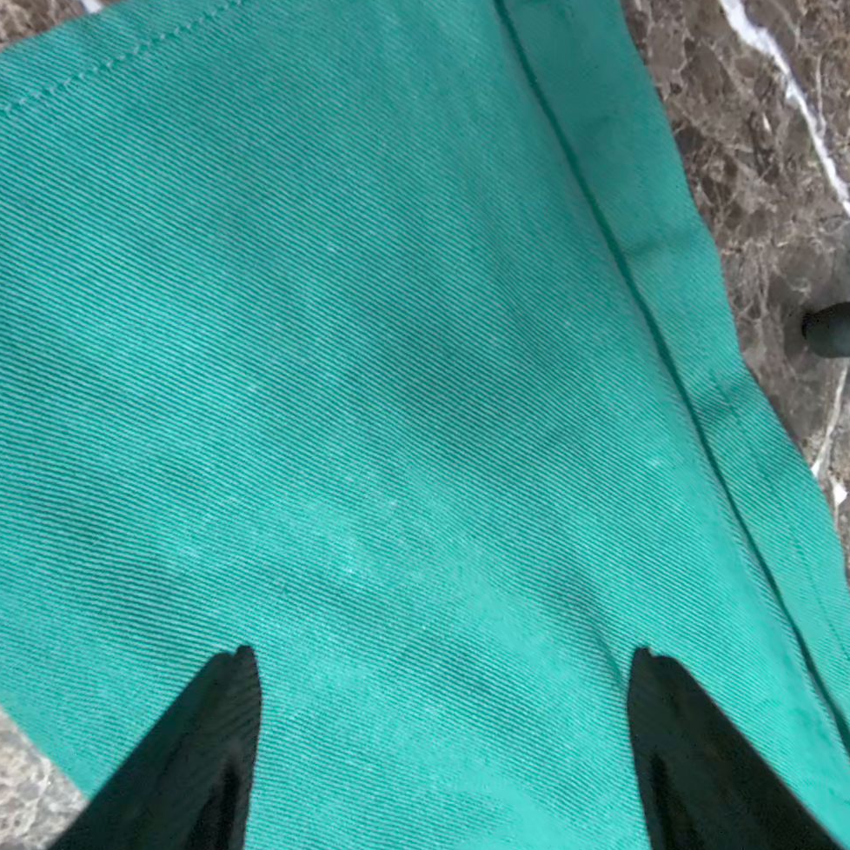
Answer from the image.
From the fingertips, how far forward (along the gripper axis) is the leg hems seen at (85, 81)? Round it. 10 centimetres or so.
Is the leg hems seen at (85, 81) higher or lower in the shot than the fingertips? In the shot, the leg hems seen at (85, 81) appears higher than the fingertips.
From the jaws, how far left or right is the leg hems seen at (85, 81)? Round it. Probably 10 centimetres left.
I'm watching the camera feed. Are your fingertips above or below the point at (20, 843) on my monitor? The fingertips appear above the point at (20, 843) in the frame.
